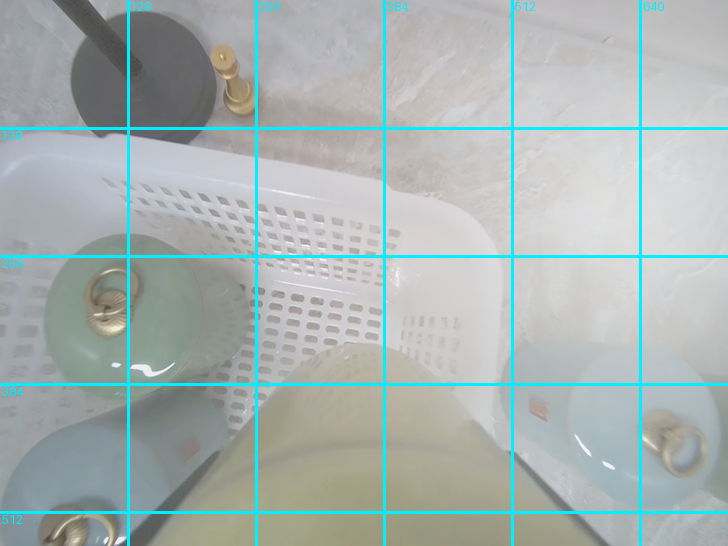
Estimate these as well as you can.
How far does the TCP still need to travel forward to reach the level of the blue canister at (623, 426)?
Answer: Approximately 51 mm.
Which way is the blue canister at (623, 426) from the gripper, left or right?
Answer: Right.
